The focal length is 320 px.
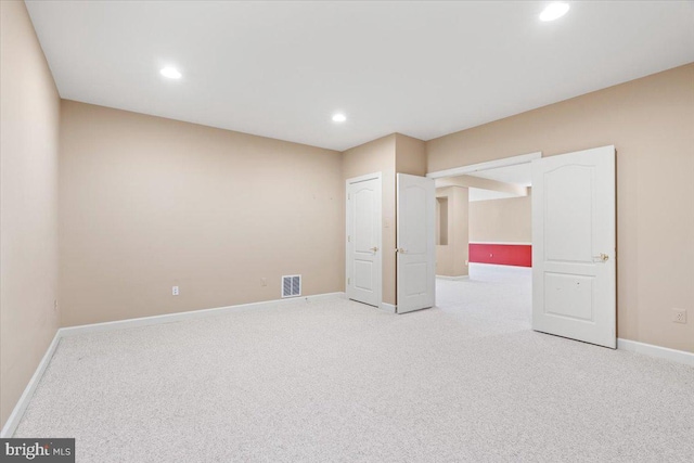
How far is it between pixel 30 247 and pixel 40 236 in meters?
0.41

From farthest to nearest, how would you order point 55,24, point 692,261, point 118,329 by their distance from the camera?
point 118,329 → point 692,261 → point 55,24

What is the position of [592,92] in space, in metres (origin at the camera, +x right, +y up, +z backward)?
(2.63, 1.49, -3.40)

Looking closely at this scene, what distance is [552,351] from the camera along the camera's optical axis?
313 centimetres

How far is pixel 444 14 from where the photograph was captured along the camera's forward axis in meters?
2.25

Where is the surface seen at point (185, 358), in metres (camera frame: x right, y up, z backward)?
(-1.48, -1.17, -2.93)

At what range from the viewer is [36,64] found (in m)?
2.48

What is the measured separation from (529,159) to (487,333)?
2.16 m

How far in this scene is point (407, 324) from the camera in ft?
13.4

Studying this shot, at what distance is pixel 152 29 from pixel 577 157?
416 centimetres

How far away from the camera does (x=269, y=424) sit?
192 cm

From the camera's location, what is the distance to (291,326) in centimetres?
396

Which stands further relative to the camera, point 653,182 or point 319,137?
point 319,137

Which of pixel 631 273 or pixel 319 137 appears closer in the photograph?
pixel 631 273

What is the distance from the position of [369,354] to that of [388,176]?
2.73 m

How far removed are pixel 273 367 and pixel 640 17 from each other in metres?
3.86

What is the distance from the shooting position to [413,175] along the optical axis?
4.98 m

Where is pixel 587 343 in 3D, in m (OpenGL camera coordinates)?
(2.53, -1.18, -3.35)

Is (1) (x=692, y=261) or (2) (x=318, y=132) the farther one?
(2) (x=318, y=132)

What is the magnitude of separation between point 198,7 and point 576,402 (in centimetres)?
373

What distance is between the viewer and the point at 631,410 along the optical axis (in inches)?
81.2

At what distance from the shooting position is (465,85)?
10.8ft

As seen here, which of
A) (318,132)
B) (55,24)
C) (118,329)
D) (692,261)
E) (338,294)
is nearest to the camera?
(55,24)
